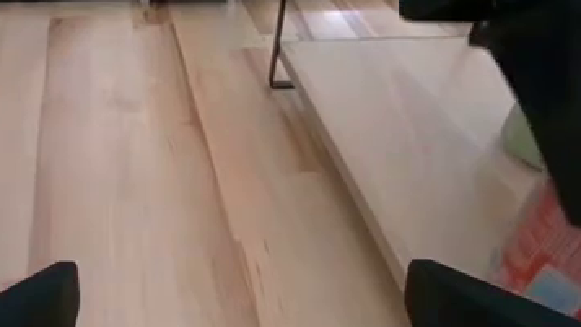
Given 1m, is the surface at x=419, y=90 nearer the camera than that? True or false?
True.

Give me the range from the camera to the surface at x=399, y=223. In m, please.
Depth: 0.339m.

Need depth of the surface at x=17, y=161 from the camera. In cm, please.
I'd estimate 38.4cm.

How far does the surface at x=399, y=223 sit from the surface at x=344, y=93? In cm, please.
Around 14.3cm.

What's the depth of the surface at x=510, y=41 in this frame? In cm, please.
The camera is 20.4cm from the surface at x=510, y=41.

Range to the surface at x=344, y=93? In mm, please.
The depth is 444mm.

